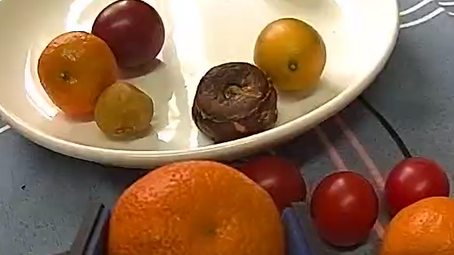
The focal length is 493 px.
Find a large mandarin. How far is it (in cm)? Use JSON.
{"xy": [195, 250], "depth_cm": 9.9}
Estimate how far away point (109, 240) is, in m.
0.108
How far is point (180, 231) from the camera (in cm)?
10.1
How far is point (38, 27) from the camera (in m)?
0.317
